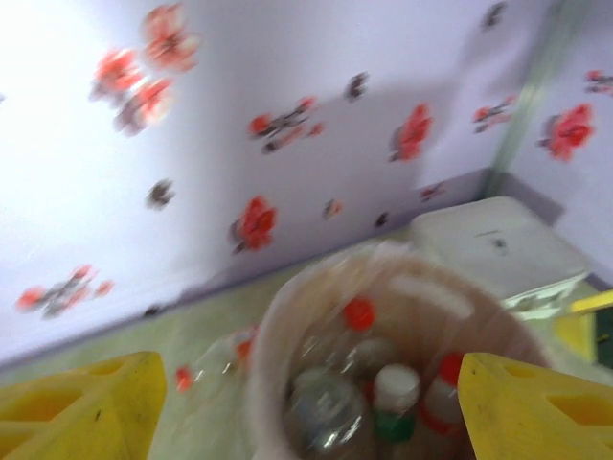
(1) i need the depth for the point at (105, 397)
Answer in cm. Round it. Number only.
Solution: 7
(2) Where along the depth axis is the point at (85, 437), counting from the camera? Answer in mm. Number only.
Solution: 64
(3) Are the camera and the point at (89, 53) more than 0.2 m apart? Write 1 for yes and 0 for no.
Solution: 1
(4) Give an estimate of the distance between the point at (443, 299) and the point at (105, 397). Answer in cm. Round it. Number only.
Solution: 34
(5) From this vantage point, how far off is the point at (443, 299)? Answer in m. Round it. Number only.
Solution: 0.36
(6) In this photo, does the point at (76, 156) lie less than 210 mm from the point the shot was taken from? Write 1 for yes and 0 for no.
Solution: 0
